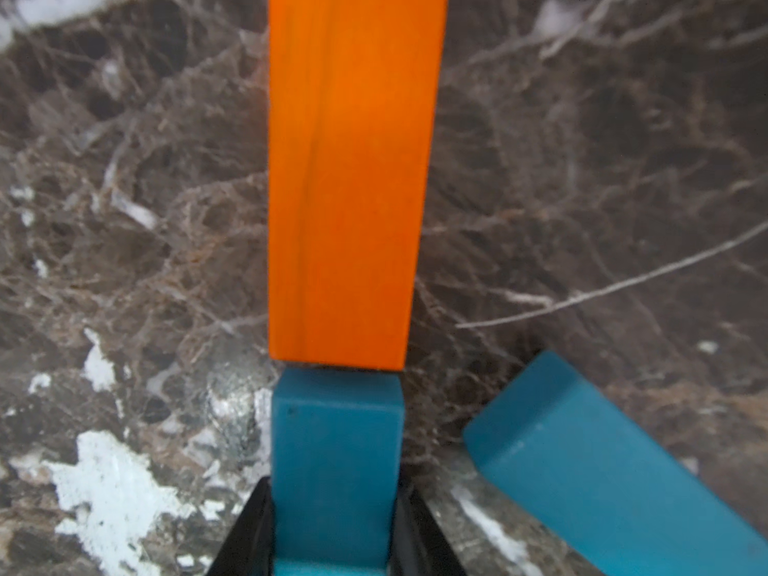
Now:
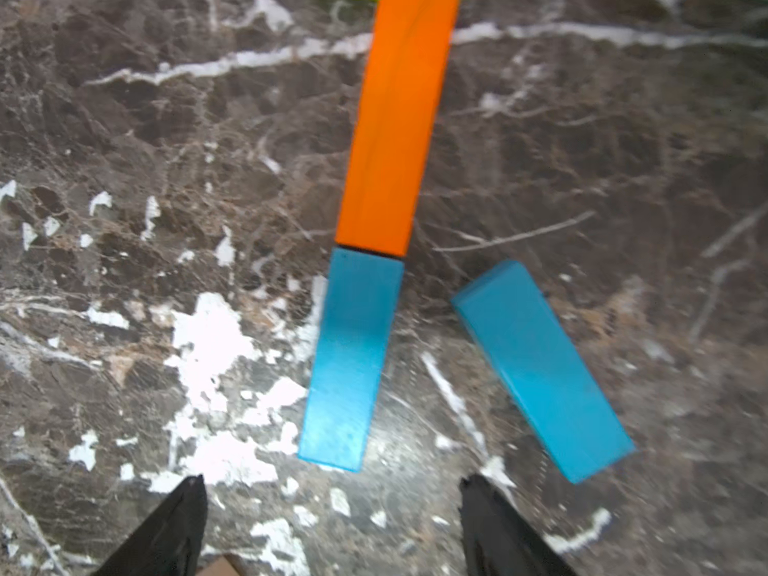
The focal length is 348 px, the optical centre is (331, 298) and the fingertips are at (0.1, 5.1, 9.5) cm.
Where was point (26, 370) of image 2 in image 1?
out of view
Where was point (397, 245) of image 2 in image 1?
[386, 353]
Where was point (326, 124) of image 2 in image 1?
[222, 120]
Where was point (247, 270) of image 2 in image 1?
[141, 394]
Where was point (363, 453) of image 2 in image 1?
out of view
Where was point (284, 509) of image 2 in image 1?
out of view
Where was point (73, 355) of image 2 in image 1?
out of view
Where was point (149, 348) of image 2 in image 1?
[28, 513]
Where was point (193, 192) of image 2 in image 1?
[19, 281]
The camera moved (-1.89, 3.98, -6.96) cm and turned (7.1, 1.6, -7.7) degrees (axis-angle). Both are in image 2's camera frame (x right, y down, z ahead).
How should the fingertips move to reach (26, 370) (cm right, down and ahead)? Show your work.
Same point in image 1: out of view, so can't triangulate
Depth ≈ 17.5 cm
Right of the camera ≈ -15.5 cm
Down from the camera ≈ 3.4 cm
From the fingertips = (right, down, depth) - fingertips = (-15.5, 3.4, 17.5) - (0.1, 5.1, 9.5) = (-15.6, -1.7, 8.0) cm
Between the fingers? no
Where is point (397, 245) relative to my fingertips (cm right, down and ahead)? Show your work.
Same point in image 1: (386, 353)
Lens distortion: small
Without the rotation = (386, 353) rotated by (-7.1, -1.6, 7.7) degrees = (367, 404)
Shift in y = 404 - 245 = 159 px
Pixels from centre = 404 - 298 = 106 px
Depth = (focal length · move down - pixels from centre · move ahead) / shift = (348 · 3.98 - 106 · (-6.96)) / 159 = (1385.04 - (-737.76)) / 159 = 2122.8 / 159 = 13.4 cm
Right of the camera = (x - centre x) · depth / focal length = (397 - 331) · 13.4 / 348 = 2.5 cm
Down from the camera = (y - centre y) · depth / focal length = (245 - 298) · 13.4 / 348 = -2.0 cm
From the fingertips = (right, down, depth) - fingertips = (2.5, -2.0, 13.4) - (0.1, 5.1, 9.5) = (2.4, -7.1, 3.9) cm
Between the fingers? no
